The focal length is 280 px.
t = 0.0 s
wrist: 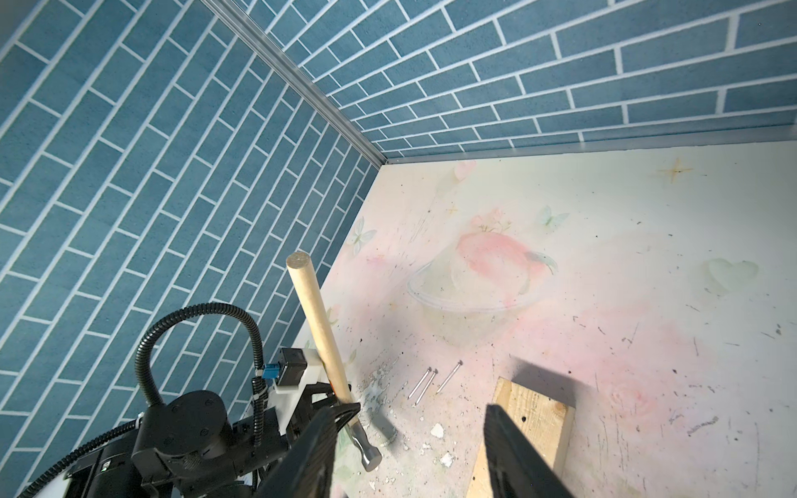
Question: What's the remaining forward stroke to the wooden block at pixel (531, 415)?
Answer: ~14.7 centimetres.

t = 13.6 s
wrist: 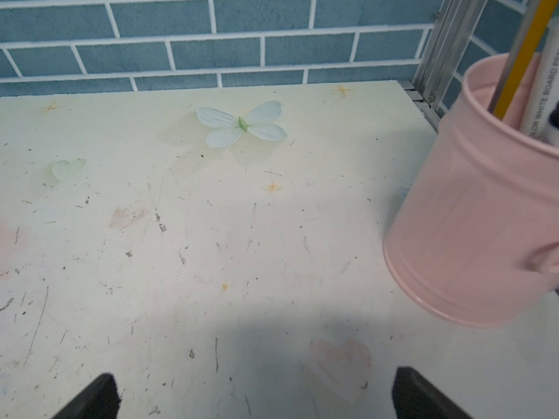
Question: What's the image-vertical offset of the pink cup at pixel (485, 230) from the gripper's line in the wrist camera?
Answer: 2.5 centimetres up.

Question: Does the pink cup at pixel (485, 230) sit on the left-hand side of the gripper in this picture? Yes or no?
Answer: No.

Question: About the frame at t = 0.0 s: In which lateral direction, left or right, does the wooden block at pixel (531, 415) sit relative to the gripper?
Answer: Right.

